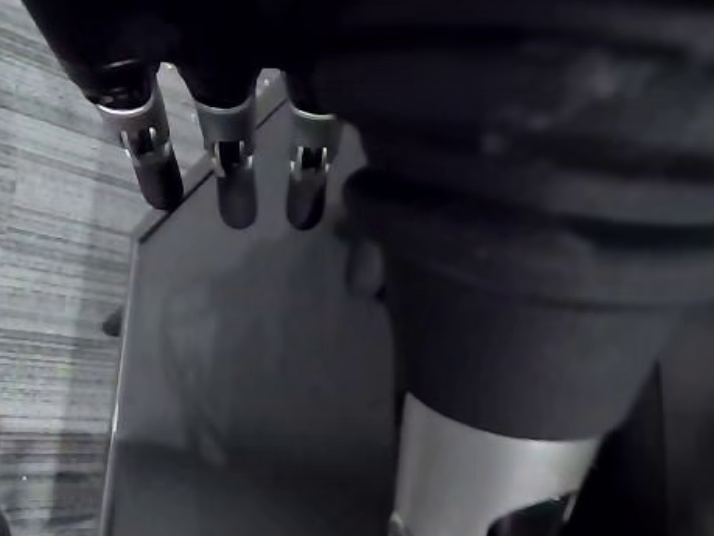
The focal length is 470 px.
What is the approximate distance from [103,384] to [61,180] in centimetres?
26.9

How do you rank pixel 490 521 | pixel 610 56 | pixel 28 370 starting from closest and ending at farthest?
1. pixel 610 56
2. pixel 490 521
3. pixel 28 370

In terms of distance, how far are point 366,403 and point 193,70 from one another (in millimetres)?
99

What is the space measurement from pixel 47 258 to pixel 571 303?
0.651 m

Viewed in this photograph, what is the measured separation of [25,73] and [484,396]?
28.76 inches

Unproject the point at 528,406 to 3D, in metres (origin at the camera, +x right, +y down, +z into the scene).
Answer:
(0.023, 0.018, 0.063)

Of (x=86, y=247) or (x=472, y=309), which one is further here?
(x=86, y=247)

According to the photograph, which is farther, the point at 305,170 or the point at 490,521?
the point at 305,170

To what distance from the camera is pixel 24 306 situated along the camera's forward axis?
536 millimetres

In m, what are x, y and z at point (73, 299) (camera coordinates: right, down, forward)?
(-0.358, 0.039, 0.569)

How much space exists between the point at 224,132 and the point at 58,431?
55.1cm

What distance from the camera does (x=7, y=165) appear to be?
21.83 inches

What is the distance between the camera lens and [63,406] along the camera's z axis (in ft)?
1.775

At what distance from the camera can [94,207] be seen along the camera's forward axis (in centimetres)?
60.5

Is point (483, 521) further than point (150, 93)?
No

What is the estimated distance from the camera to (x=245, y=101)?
0.430ft

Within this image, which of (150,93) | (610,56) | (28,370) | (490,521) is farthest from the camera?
(28,370)

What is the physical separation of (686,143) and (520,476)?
0.048 m

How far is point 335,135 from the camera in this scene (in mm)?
137

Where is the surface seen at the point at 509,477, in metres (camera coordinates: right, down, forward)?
(0.022, 0.031, 0.070)

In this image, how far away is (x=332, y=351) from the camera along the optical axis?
151 mm

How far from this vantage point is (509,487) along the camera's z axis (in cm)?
7.1

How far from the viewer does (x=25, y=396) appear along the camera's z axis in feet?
1.708
